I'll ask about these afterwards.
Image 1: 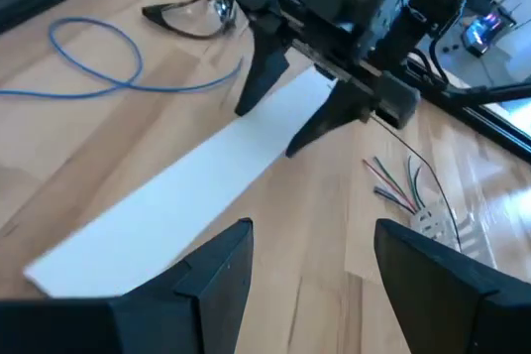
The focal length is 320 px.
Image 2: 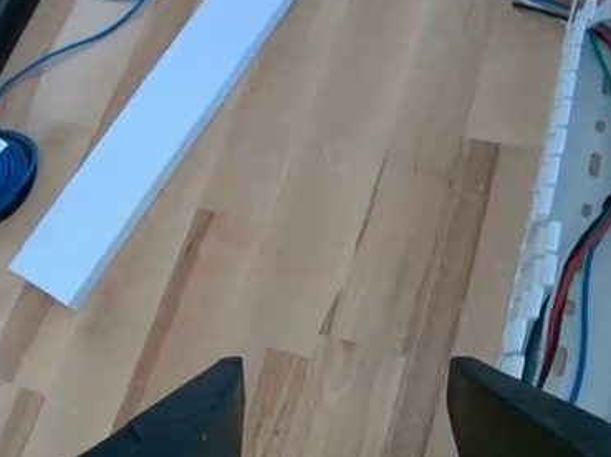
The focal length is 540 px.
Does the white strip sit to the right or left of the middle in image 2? left
